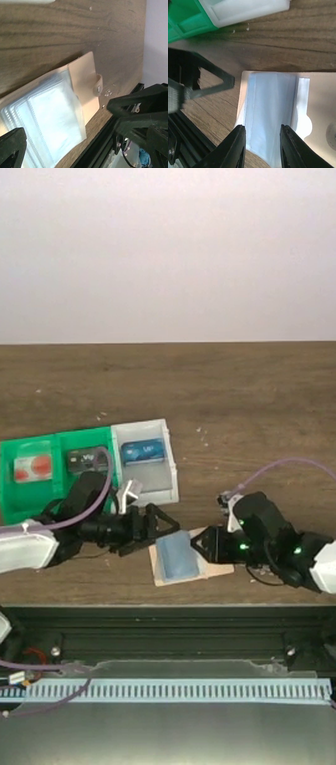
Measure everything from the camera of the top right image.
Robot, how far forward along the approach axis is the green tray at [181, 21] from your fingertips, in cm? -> approx. 22 centimeters
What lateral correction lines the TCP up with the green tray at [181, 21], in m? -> 0.16 meters to the left
